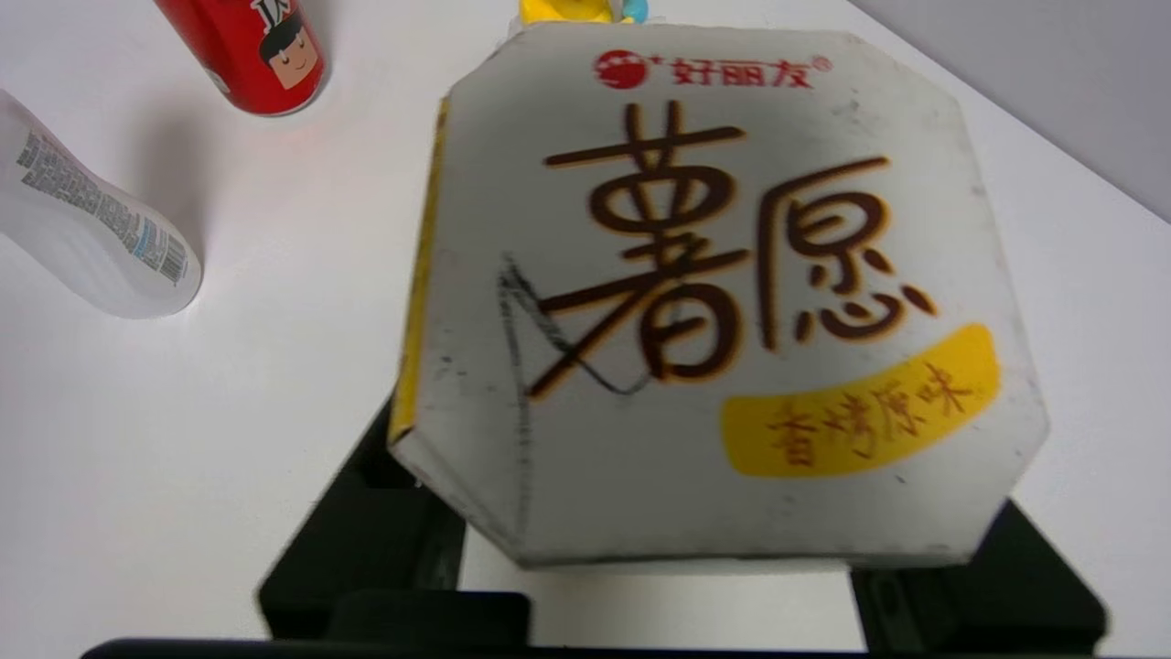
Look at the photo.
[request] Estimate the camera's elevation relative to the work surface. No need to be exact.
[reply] 0.27 m.
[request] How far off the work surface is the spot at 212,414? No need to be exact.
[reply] 0.00 m.
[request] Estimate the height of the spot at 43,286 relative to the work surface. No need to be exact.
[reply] 0.00 m.
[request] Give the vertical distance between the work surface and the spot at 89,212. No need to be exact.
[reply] 0.07 m.
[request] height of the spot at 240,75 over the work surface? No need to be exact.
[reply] 0.03 m.
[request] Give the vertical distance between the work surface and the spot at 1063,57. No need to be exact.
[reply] 0.04 m.
